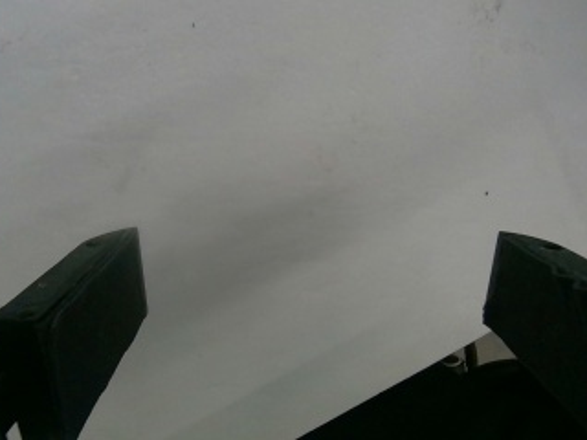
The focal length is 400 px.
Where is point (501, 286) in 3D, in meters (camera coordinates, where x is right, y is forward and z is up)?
(0.046, 0.091, -0.015)

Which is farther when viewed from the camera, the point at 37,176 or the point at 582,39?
the point at 582,39

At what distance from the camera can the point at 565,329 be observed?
0.07m

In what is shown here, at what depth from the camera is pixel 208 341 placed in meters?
0.14

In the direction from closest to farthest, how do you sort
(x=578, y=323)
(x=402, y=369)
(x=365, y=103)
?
1. (x=578, y=323)
2. (x=365, y=103)
3. (x=402, y=369)

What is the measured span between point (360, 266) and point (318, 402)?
0.188ft

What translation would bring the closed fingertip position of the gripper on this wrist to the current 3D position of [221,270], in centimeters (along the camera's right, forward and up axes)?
(-3.0, 2.8, -1.1)

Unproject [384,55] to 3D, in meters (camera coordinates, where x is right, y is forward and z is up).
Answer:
(0.032, 0.143, 0.058)

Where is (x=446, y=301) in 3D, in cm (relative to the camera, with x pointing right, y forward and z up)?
(6.2, 16.4, -3.3)

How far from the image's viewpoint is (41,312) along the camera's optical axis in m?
0.06

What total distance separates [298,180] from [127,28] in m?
0.07

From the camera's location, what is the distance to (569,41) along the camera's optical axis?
15.9cm

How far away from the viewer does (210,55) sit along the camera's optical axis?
12.9 centimetres

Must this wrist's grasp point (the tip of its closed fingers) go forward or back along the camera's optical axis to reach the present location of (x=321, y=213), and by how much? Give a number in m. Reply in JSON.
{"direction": "forward", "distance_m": 0.033}

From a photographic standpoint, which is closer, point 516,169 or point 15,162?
point 15,162

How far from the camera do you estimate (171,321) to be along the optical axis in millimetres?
140

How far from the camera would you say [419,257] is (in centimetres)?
15.8

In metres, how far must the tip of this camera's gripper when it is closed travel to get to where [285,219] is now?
0.03

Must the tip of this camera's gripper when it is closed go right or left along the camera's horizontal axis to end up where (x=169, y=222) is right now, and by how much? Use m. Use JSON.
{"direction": "left", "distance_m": 0.047}

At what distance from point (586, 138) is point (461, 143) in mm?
56

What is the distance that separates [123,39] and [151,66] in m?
0.01

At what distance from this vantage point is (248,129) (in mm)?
136

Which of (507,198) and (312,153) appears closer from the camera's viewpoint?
(312,153)

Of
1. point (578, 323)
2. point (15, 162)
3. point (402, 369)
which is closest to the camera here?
point (578, 323)

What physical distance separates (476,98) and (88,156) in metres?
0.14

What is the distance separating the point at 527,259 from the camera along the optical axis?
0.271ft

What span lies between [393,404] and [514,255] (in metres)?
0.25
